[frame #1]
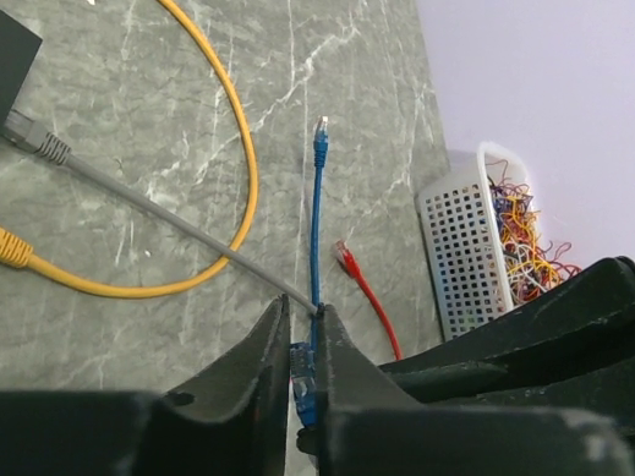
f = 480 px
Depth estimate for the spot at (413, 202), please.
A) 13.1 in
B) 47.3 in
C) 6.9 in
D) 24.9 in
D
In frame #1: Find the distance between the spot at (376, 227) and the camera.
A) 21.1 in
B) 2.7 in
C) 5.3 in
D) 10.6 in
A
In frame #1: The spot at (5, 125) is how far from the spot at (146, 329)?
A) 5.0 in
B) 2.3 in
A
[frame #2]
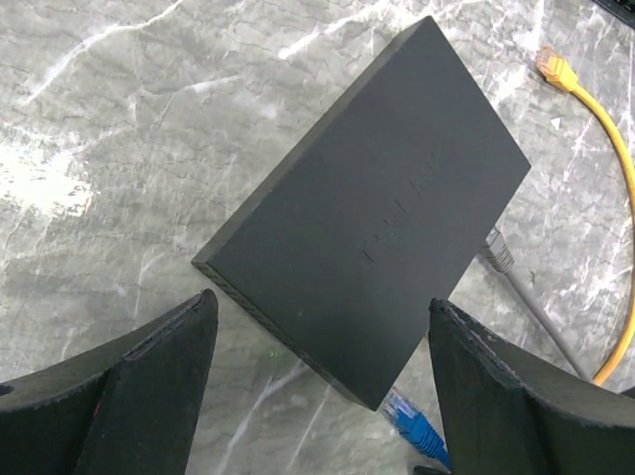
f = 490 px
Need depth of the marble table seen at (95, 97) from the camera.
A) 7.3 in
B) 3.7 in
A
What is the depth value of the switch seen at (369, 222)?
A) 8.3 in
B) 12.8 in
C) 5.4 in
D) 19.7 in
A
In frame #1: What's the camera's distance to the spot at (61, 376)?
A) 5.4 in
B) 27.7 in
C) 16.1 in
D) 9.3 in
D
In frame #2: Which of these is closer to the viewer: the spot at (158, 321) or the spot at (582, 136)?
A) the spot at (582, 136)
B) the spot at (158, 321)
B
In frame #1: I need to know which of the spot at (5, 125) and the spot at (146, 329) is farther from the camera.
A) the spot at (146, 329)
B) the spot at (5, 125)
A
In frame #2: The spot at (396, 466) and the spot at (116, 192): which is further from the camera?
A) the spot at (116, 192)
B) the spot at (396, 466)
B
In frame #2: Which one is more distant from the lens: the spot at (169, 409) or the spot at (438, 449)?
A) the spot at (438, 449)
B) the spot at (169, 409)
A
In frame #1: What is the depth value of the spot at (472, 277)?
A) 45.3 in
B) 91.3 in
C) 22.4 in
C
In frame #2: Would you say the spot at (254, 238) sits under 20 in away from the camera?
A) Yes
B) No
A
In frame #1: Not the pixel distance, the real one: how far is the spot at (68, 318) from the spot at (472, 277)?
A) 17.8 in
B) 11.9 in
A
